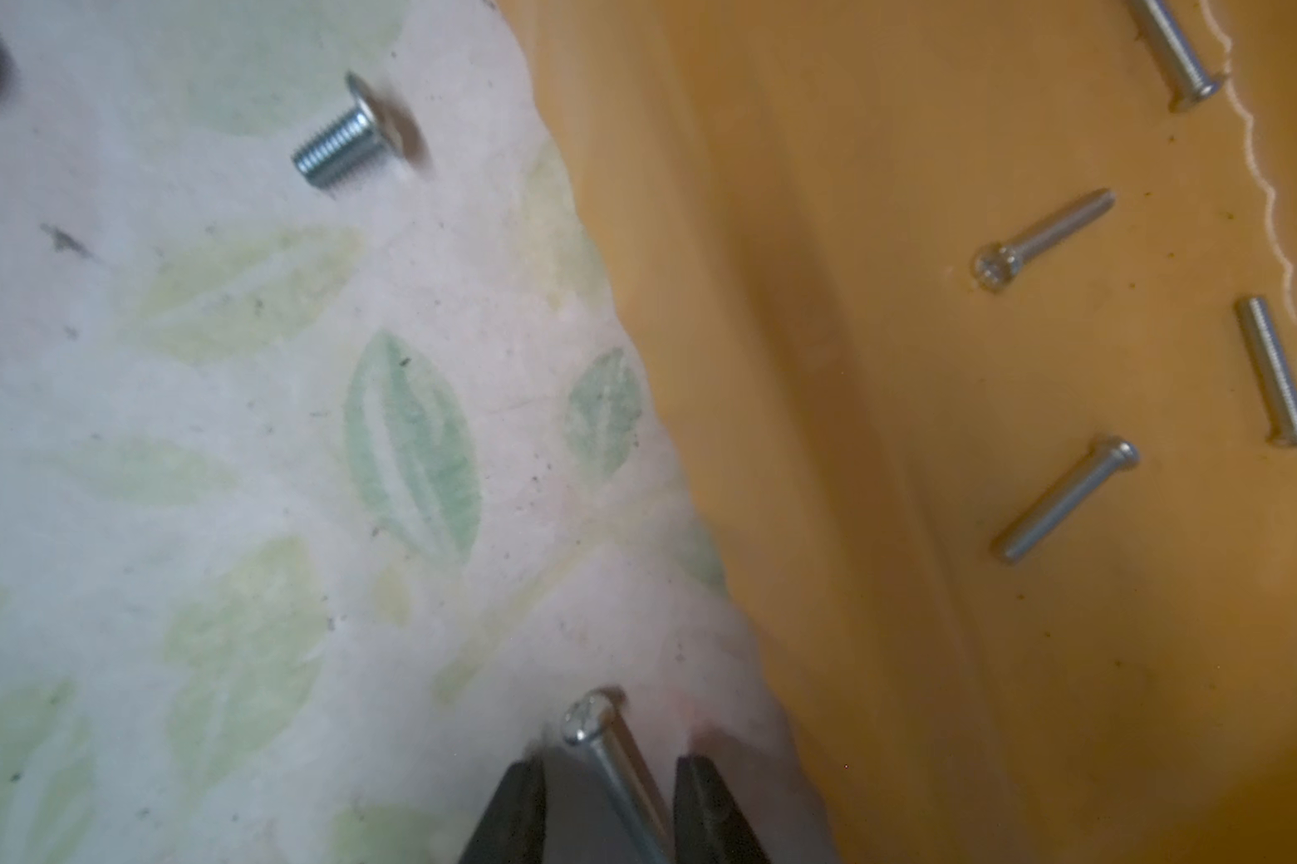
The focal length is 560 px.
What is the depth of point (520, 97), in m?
0.099
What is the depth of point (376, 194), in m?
0.094
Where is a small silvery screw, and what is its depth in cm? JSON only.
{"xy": [364, 135], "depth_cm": 8.8}
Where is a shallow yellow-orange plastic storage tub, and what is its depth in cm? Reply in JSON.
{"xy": [1089, 729], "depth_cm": 11.9}
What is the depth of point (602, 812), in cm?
10.2
